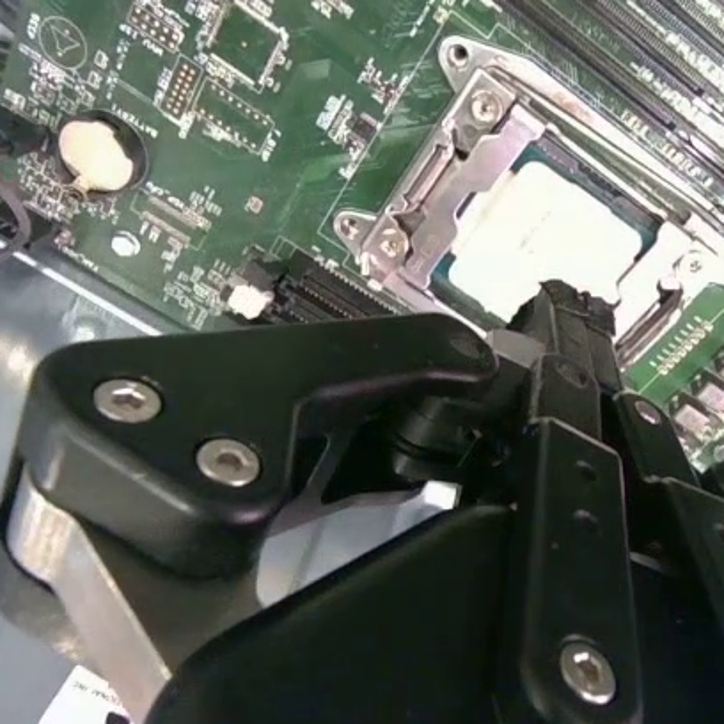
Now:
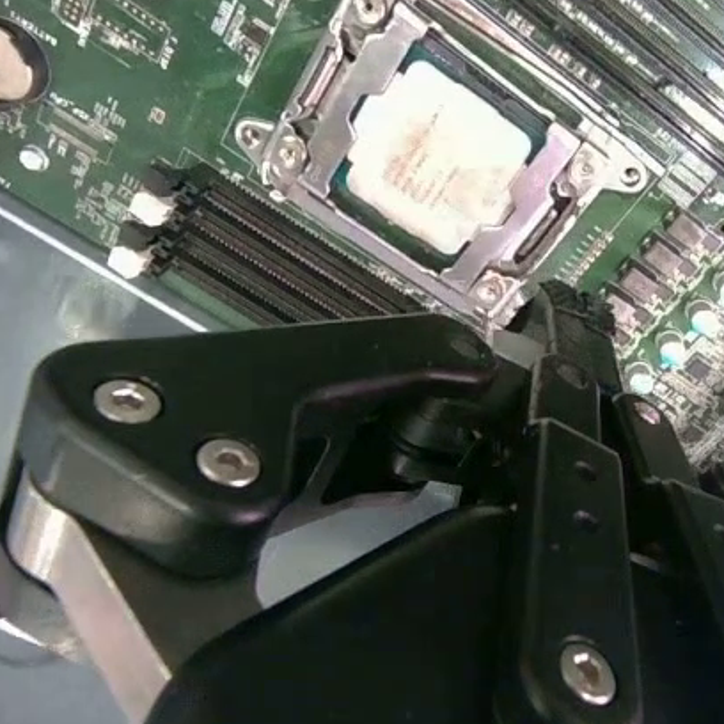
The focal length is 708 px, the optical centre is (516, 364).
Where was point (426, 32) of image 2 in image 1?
[542, 133]
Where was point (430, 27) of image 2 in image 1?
[546, 128]
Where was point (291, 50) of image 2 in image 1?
[397, 145]
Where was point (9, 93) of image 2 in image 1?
[108, 184]
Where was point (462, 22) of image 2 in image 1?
[574, 121]
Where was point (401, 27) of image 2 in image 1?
[517, 128]
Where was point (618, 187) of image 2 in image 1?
[723, 280]
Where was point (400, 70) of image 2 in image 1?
[512, 169]
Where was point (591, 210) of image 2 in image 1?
[695, 303]
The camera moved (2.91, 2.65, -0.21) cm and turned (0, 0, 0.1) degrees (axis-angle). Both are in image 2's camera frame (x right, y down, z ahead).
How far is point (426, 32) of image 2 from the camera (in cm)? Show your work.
Same point in image 1: (542, 133)
Lens distortion: small
Without the rotation = (542, 133) rotated by (0, 0, -0.1) degrees = (542, 133)
Parallax in x = 542 - 426 = 116 px
Pixels from centre = 542 - 516 = 26 px
Depth = (focal length * move right - pixels from centre * move ahead) / parallax = (708 * 2.91 - 26 * (-0.21)) / 116 = (2060.28 - (-5.46)) / 116 = 2065.74 / 116 = 17.8 cm
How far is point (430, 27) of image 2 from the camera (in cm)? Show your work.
Same point in image 1: (546, 128)
Lens distortion: small
Without the rotation = (546, 128) rotated by (0, 0, -0.1) degrees = (546, 128)
Parallax in x = 546 - 430 = 116 px
Pixels from centre = 546 - 516 = 30 px
Depth = (focal length * move right - pixels from centre * move ahead) / parallax = (708 * 2.91 - 30 * (-0.21)) / 116 = (2060.28 - (-6.3)) / 116 = 2066.58 / 116 = 17.8 cm
